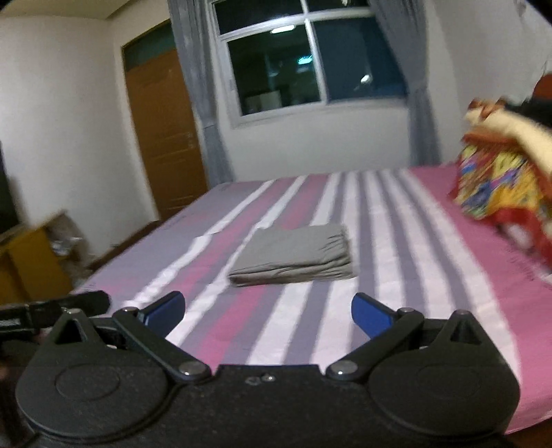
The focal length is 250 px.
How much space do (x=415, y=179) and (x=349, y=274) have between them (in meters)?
0.834

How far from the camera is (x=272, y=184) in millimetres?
1432

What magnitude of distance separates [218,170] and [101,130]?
53.87 inches

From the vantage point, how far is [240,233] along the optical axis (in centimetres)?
87.6

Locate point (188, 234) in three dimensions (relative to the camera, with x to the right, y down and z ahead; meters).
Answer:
(-0.294, -0.007, 0.964)

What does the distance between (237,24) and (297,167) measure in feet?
4.942

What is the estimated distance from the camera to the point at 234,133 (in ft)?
7.207

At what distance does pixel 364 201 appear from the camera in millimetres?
920

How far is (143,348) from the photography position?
2.49 inches

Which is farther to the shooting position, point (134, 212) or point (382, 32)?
point (134, 212)

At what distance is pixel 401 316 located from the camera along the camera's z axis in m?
0.082

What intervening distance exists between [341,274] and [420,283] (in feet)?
0.585

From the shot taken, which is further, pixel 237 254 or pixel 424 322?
pixel 237 254

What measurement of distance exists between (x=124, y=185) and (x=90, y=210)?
1.770 ft

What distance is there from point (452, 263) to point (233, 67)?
2.308 meters

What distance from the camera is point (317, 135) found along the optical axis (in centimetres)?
201.3

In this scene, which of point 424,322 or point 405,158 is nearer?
point 424,322

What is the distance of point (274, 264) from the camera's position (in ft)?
1.929

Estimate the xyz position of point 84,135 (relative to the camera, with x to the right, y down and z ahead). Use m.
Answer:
(-1.744, -0.972, 1.889)

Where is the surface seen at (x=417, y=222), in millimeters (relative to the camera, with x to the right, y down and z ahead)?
(466, -41, 688)

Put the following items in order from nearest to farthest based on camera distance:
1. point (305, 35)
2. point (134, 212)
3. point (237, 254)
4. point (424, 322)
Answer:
1. point (424, 322)
2. point (237, 254)
3. point (305, 35)
4. point (134, 212)

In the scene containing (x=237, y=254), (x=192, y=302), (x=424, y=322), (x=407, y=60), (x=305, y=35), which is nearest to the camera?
(x=424, y=322)

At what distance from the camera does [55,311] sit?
20.6cm
